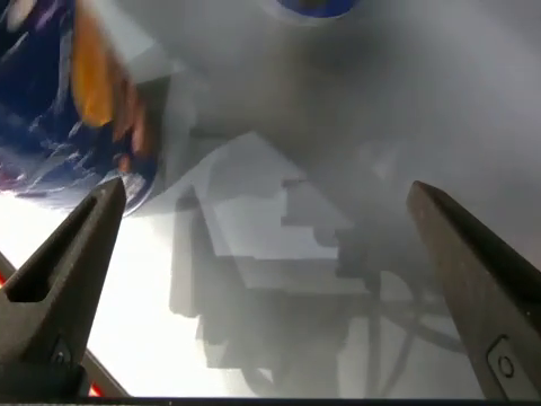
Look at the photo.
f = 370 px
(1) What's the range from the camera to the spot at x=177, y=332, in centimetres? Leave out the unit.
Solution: 17.7
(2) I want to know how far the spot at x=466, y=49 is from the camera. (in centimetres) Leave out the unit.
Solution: 22.7
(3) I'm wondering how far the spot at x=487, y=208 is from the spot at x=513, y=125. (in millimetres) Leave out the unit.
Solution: 53
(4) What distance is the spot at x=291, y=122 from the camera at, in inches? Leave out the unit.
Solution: 8.1
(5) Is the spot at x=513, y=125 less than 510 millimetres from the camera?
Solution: Yep.
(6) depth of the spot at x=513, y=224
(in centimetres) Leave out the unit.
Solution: 20.6
